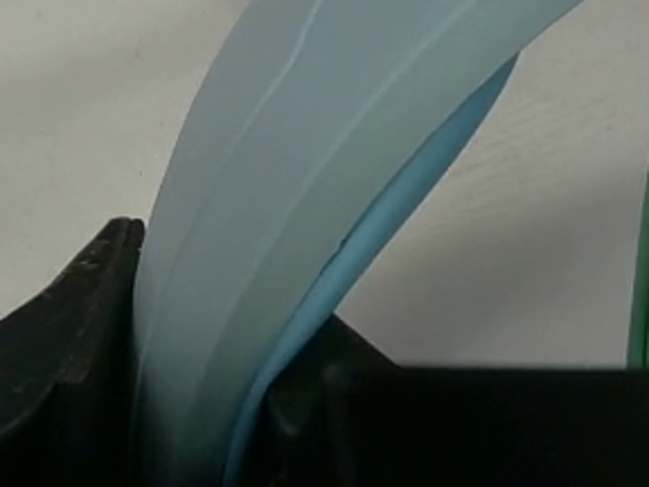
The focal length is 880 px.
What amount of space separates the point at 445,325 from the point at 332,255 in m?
0.283

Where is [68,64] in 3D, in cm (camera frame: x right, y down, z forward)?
(-10.4, -7.2, 34.4)

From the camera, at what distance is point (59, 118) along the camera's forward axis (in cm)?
34.0

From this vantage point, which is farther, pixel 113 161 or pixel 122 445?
pixel 113 161

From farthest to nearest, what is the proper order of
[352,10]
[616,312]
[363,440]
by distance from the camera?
[616,312] → [352,10] → [363,440]

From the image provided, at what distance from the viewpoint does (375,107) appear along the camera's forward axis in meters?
0.073

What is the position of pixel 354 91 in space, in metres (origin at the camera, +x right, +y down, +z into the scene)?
(0.002, -0.013, 0.075)

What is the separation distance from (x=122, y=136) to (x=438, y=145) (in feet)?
0.929

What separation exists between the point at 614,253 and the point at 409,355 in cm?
9.5

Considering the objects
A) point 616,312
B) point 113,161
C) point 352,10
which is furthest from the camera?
point 616,312

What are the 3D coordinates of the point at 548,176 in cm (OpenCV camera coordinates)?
(9.1, -2.8, 37.3)

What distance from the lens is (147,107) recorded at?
0.347 metres

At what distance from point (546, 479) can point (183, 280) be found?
2.09 inches

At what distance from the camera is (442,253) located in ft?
1.181

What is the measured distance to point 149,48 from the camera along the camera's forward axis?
13.82 inches

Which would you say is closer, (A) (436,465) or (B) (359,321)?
(A) (436,465)

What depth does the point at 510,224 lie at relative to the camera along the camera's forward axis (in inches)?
14.44

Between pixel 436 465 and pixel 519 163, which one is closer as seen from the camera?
pixel 436 465

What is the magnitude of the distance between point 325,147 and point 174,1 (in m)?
0.302

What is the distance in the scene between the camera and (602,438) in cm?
3.7

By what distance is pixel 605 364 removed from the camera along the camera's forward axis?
360 millimetres

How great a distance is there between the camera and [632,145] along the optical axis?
0.381 m

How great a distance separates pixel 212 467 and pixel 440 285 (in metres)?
0.281
